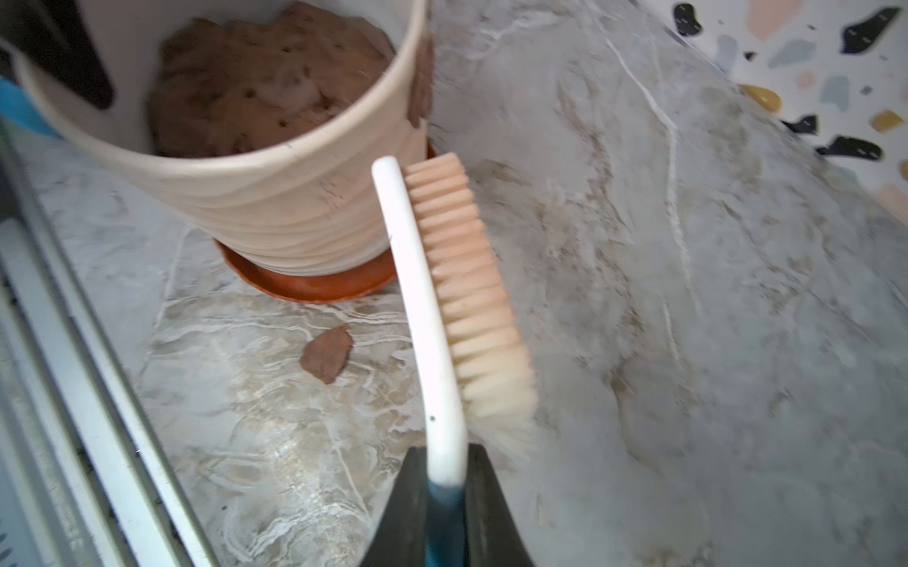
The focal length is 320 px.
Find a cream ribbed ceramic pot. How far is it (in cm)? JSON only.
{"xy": [285, 201], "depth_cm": 15.9}
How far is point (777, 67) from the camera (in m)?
0.39
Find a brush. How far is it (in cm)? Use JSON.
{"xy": [430, 193], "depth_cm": 10.9}
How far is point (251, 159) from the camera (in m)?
0.13
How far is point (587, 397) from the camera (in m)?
0.28
